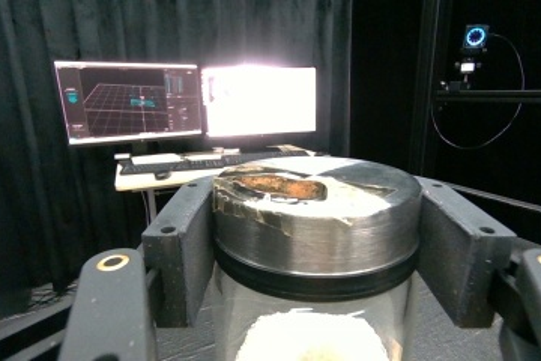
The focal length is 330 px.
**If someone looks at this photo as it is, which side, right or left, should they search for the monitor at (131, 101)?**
left

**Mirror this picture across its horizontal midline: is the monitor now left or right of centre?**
left

